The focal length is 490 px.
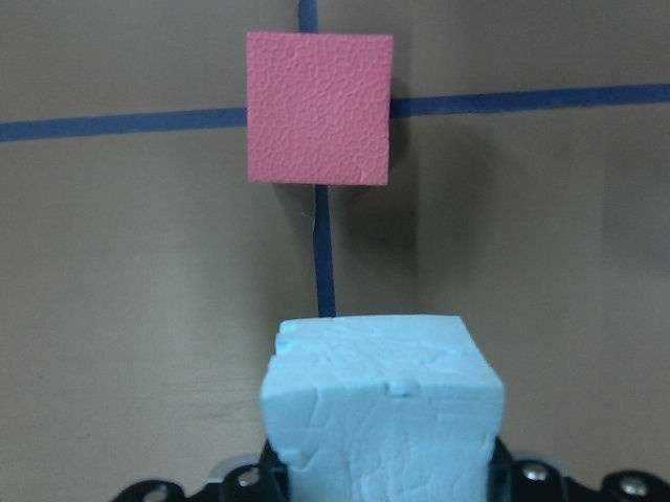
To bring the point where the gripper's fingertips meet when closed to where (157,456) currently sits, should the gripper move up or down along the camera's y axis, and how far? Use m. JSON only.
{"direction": "down", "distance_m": 0.064}

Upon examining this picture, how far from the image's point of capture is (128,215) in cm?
26.7

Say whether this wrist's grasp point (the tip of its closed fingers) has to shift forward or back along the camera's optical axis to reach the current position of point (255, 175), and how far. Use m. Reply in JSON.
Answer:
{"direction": "forward", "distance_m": 0.044}

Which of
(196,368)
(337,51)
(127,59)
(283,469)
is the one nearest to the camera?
(283,469)

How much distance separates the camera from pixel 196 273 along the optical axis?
0.272m

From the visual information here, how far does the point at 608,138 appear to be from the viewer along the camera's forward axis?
0.261 m

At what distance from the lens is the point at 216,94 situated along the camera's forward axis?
0.257m

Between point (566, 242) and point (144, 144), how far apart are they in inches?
9.33

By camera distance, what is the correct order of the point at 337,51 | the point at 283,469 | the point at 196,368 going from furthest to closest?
the point at 196,368, the point at 337,51, the point at 283,469

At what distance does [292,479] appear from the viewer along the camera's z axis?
11.8cm

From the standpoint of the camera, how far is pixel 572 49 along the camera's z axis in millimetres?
254

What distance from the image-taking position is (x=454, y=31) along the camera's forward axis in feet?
0.829

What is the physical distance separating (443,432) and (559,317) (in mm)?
187

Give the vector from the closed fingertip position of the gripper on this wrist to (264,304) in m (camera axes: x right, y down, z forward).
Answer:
(-0.054, -0.028, 0.115)

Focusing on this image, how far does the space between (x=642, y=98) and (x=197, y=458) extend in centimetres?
32.2

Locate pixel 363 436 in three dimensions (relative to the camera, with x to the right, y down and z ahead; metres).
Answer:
(0.006, 0.046, 0.120)

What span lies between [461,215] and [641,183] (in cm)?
10.0

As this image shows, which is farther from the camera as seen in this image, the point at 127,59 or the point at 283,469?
the point at 127,59

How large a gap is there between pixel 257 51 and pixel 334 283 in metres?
0.129

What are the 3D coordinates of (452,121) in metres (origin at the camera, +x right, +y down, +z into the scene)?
(0.062, -0.070, 0.260)

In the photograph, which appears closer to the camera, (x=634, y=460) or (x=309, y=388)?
(x=309, y=388)

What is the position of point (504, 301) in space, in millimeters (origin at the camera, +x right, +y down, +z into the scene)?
(94, 28, 275)

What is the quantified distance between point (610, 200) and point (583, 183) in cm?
1.8

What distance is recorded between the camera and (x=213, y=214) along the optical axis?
0.267 metres

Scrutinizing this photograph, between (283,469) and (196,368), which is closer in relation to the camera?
(283,469)

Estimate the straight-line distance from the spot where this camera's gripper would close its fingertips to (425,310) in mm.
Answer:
124

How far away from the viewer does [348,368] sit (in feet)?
0.414
